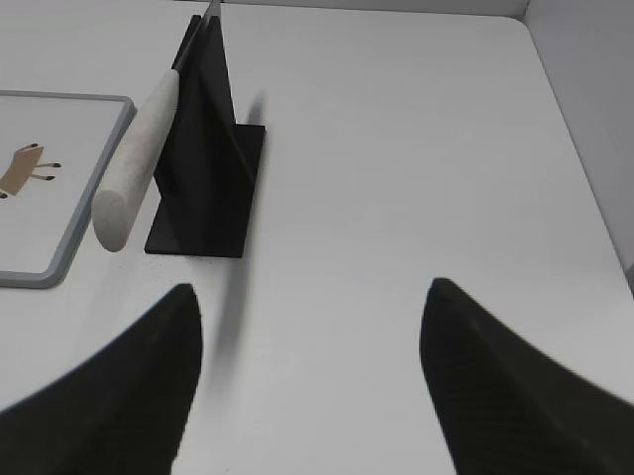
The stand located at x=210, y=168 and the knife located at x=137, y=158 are 13.3 cm apart.
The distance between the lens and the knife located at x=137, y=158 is 25.0 cm.
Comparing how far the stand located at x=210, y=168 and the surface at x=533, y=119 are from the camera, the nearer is the stand located at x=210, y=168.
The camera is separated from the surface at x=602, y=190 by 42.8 cm.
